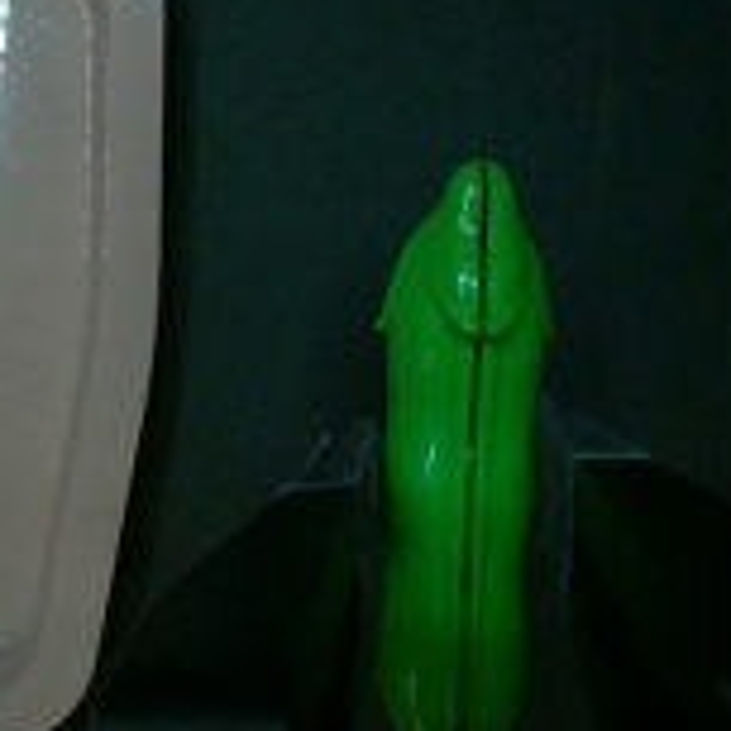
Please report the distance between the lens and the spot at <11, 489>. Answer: 0.183 m.
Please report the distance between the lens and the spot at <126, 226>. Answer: 0.178 m.
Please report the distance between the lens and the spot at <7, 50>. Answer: 0.184 m.
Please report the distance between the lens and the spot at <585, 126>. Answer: 0.185 m.
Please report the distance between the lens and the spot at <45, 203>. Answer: 0.182 m.
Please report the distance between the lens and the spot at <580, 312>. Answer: 0.185 m.
